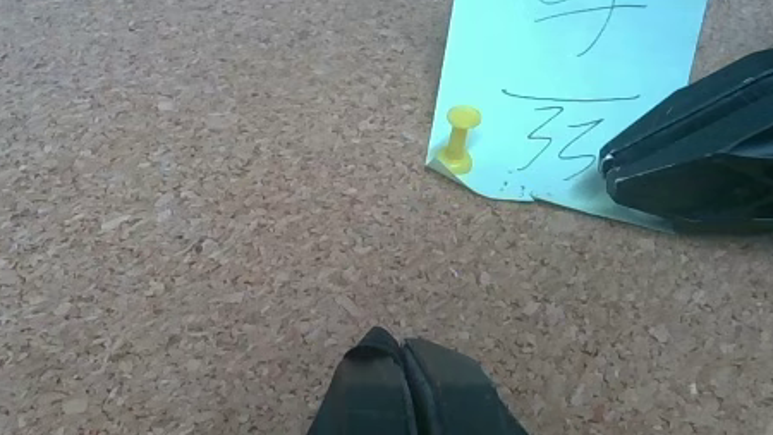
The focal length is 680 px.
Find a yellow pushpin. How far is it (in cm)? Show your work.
Position in the image: (466, 117)
Opposite edges: (451, 173), (464, 105)
Size in pixels = √((464 - 451)² + (173 - 105)²) = 69 px
Real size ≈ 1.3 cm
Distance = focal length × real size / size in pixels = 680 × 1.3 / 69 = 12.8 cm
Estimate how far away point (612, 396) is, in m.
0.11
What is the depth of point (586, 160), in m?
0.14
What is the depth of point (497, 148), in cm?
14.3
